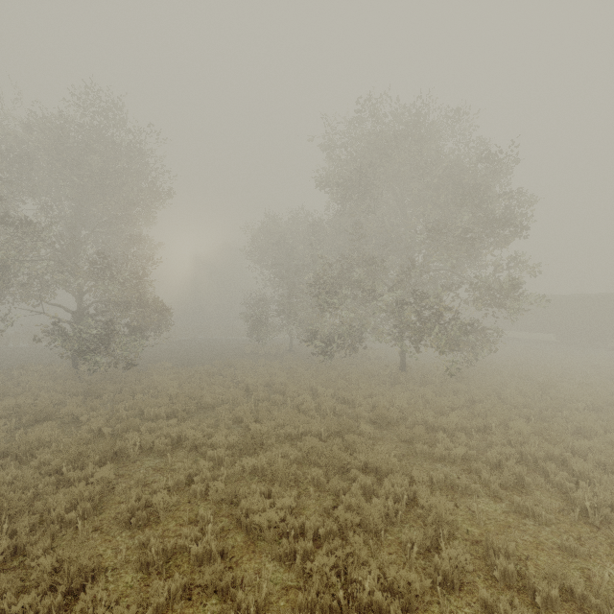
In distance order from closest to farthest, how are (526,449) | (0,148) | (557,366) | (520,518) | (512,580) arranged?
(512,580) < (520,518) < (526,449) < (0,148) < (557,366)

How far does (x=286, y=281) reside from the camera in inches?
993

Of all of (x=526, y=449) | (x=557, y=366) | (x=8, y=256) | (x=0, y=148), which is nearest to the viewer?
(x=526, y=449)

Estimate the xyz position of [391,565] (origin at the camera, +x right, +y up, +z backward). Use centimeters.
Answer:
(146, -446, -530)

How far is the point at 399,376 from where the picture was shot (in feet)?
57.9

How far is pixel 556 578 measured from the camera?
490 centimetres

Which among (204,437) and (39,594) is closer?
(39,594)

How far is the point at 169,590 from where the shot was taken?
4812 mm

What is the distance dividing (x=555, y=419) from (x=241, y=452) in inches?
449

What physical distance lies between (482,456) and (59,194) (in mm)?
24448

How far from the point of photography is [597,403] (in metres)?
13.4

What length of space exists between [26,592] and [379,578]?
561 centimetres

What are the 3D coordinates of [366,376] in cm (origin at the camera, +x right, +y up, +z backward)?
(340, -400, -1767)

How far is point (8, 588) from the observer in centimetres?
461

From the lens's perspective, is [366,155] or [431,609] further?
[366,155]

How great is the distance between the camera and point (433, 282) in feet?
67.6

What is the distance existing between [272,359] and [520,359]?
19.2 m

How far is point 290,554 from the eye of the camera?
5406 millimetres

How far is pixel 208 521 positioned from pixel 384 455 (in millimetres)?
4690

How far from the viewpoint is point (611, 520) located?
6383 mm

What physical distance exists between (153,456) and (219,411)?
3.69m

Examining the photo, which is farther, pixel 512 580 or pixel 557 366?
pixel 557 366
